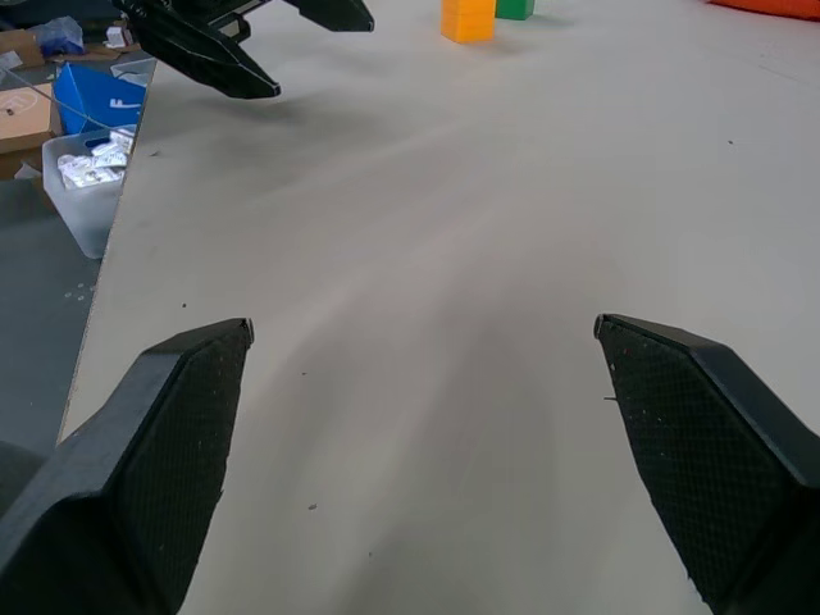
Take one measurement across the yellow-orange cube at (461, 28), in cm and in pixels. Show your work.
True size: about 4.0 cm
Opposite edges: (441, 28), (493, 28)
Size in the image = 493 - 441 = 52 px
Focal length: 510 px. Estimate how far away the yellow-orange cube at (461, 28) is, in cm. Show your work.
Depth = focal length * true size / size in the image = 510 * 4.0 / 52 = 39.2 cm
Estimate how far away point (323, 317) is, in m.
0.16
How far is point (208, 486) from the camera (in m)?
0.08
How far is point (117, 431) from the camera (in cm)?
6.0
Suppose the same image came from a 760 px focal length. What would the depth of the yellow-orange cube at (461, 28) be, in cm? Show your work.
Depth = focal length * true size / size in the image = 760 * 4.0 / 52 = 58.5 cm
